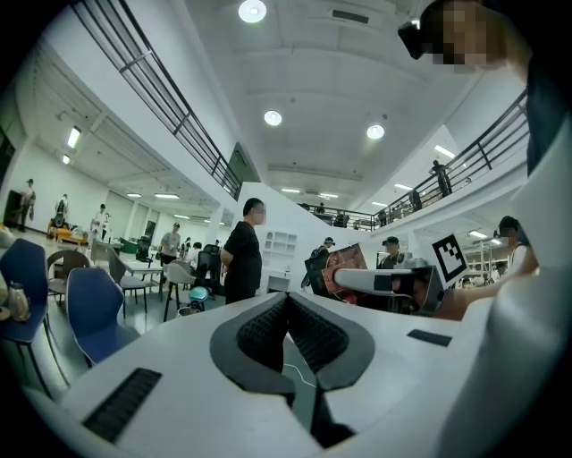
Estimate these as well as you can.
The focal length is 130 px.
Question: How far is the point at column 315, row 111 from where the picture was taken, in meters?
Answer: 3.838 m

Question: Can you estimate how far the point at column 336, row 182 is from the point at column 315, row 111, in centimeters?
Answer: 459.5 cm

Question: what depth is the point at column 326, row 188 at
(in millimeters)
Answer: 8498 mm

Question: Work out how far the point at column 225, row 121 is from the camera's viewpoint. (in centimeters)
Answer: 369.2 cm

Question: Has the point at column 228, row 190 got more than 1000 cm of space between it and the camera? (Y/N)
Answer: N

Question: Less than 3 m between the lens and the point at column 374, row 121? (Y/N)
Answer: N

